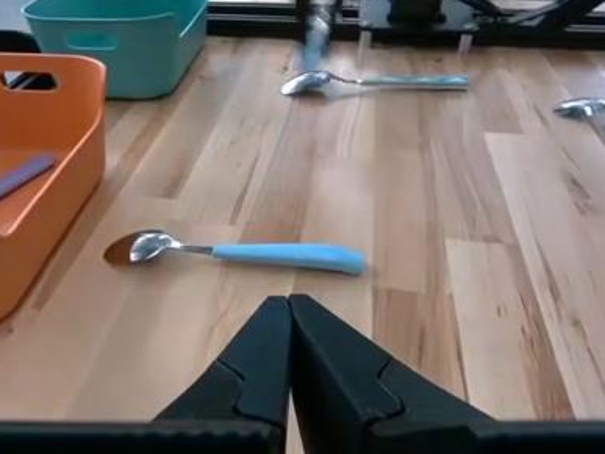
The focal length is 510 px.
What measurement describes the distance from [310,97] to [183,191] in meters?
0.181

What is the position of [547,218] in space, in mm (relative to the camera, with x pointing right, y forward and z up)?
(157, 346, 5)

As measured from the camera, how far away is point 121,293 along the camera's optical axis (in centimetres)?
27.6

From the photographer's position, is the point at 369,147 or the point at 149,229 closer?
the point at 149,229

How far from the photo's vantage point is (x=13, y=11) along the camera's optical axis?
3156 mm

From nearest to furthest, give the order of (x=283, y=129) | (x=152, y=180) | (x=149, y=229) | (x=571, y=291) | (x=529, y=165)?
1. (x=571, y=291)
2. (x=149, y=229)
3. (x=152, y=180)
4. (x=529, y=165)
5. (x=283, y=129)

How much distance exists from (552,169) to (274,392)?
0.382 m

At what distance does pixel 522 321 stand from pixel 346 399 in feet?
0.776

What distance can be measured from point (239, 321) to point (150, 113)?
0.257 metres

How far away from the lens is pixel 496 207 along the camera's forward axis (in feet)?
1.160

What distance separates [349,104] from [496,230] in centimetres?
19.5

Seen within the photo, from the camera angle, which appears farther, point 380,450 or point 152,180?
point 152,180

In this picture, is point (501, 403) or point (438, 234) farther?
point (438, 234)

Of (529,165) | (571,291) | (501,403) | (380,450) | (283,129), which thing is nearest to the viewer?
(380,450)

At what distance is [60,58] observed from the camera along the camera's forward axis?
34.2 centimetres

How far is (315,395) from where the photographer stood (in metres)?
0.081

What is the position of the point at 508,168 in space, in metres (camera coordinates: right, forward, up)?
(0.151, 0.393, 0.043)

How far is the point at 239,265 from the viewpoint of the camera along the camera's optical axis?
0.299 meters

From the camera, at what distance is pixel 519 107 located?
18.51 inches

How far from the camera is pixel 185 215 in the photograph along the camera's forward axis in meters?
0.334

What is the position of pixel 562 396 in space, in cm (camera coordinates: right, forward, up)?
(11.6, 24.2, -7.7)

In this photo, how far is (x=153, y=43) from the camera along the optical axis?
1.422ft

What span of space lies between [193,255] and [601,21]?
0.547 meters
